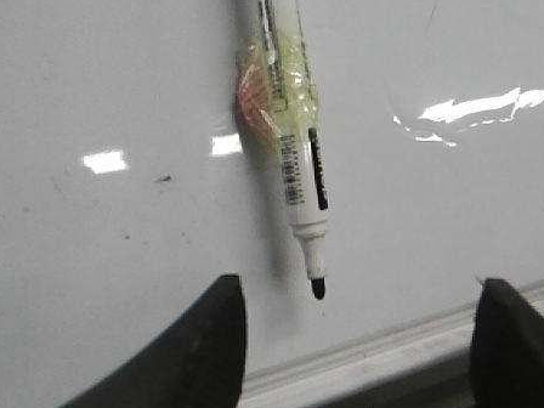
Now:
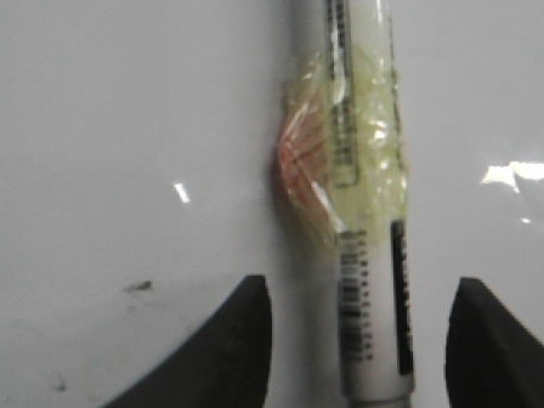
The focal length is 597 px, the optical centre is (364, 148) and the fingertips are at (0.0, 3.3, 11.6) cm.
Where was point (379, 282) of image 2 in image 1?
[304, 161]
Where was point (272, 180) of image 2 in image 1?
[236, 112]
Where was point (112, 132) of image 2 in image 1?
[134, 90]
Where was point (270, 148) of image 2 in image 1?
[232, 93]
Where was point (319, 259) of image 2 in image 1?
[270, 158]
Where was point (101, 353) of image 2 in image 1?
[146, 218]
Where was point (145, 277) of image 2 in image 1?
[166, 173]
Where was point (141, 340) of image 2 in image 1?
[169, 209]
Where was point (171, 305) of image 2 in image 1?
[184, 188]
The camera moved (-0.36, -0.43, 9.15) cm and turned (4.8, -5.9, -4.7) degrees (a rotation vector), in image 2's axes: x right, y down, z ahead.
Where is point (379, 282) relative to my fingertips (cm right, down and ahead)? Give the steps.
Match in image 1: (304, 161)
Lens distortion: small
With the camera's turn undone = (304, 161) rotated by (-4.8, 5.9, 4.7) degrees = (363, 209)
Parallax in y = 209 - 282 = -73 px
Pixels from centre = 209 - 148 = 61 px
Depth = (focal length * move down - pixels from centre * move ahead) / parallax = (597 * (-0.43) - 61 * 9.15) / (-73) = (-256.71 - 558.15) / (-73) = -814.86 / (-73) = 11.2 cm
Right of the camera = (x - centre x) * depth / focal length = (379 - 364) * 11.2 / 597 = 0.3 cm
Down from the camera = (y - centre y) * depth / focal length = (282 - 148) * 11.2 / 597 = 2.5 cm
From the fingertips = (right, down, depth) - fingertips = (0.3, 2.5, 11.2) - (0.0, 3.3, 11.6) = (0.3, -0.8, -0.4) cm
Between the fingers? yes
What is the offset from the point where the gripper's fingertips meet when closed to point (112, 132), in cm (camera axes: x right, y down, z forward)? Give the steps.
Match in image 1: (134, 90)
Lens distortion: small
With the camera's turn undone = (134, 90) rotated by (-4.8, 5.9, 4.7) degrees = (206, 126)
Parallax in x = 206 - 112 = 94 px
Pixels from centre = 206 - 364 = -158 px
Depth = (focal length * move right - pixels from centre * move ahead) / parallax = (597 * (-0.36) - (-158) * 9.15) / 94 = (-214.92 - (-1445.7)) / 94 = 1230.78 / 94 = 13.1 cm
Right of the camera = (x - centre x) * depth / focal length = (112 - 364) * 13.1 / 597 = -5.5 cm
Down from the camera = (y - centre y) * depth / focal length = (132 - 148) * 13.1 / 597 = -0.4 cm
From the fingertips = (right, down, depth) - fingertips = (-5.5, -0.4, 13.1) - (0.0, 3.3, 11.6) = (-5.5, -3.7, 1.5) cm
Between the fingers? no
